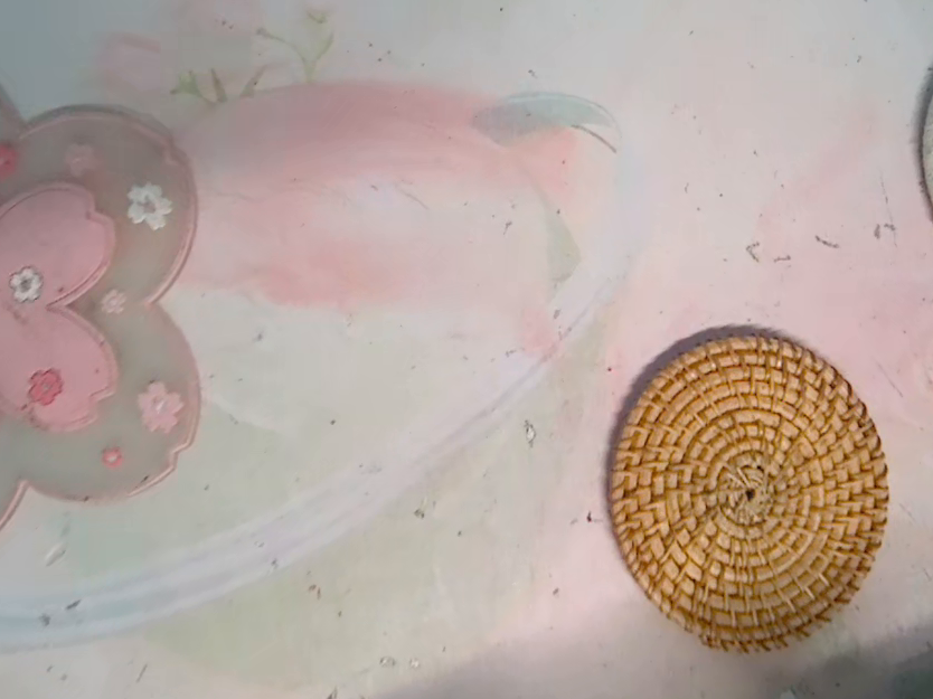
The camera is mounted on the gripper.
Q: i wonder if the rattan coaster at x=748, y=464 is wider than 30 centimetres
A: no
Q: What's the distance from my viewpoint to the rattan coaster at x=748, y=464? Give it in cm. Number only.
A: 27.8
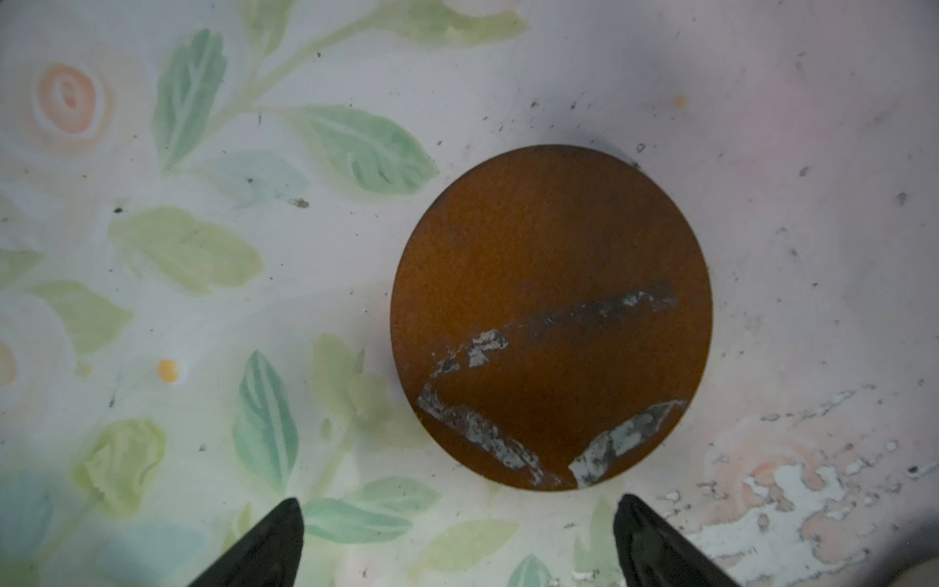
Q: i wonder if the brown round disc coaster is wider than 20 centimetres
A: no
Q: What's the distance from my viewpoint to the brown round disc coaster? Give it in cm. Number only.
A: 11.4
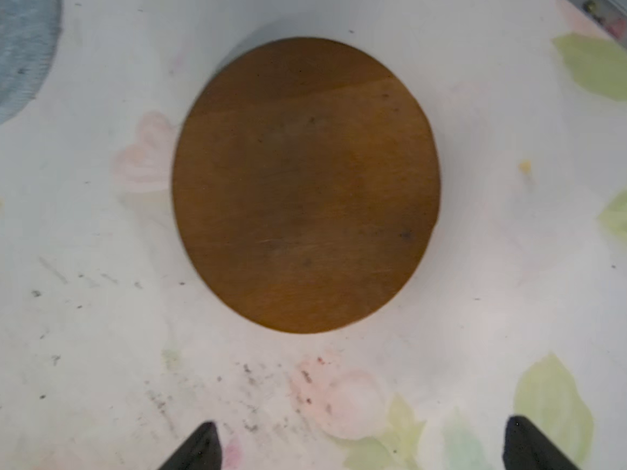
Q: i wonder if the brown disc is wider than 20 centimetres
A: no
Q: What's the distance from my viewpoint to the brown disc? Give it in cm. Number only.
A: 14.8
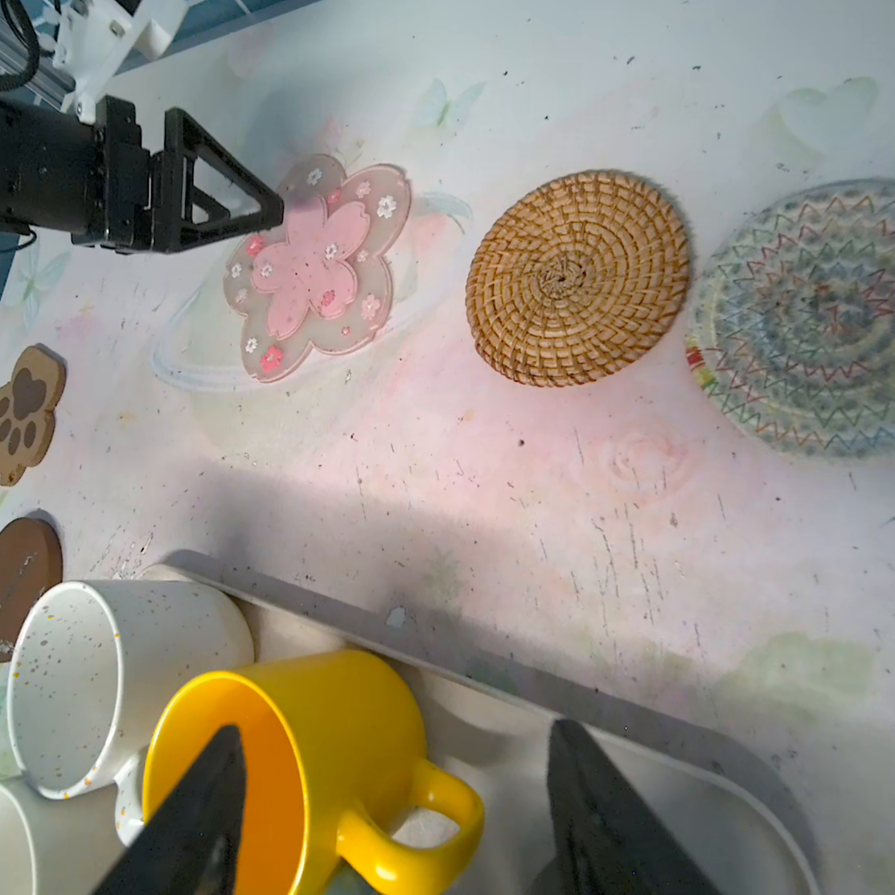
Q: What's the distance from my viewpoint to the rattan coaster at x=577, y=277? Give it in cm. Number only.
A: 27.4
